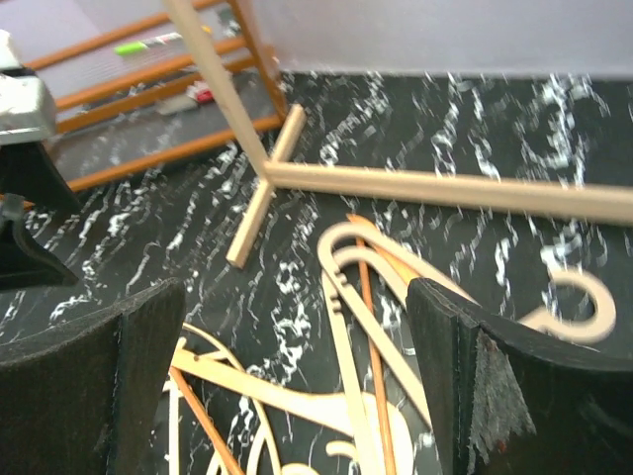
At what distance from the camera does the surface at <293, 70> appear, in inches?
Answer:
It's roughly 27.0 in from the lens.
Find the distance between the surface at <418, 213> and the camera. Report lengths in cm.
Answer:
48.8 cm or so.
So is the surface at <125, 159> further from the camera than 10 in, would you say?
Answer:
yes
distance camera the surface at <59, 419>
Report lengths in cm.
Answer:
About 7.3 cm from the camera.
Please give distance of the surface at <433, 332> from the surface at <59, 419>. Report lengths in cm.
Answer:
Roughly 9.8 cm in a straight line.
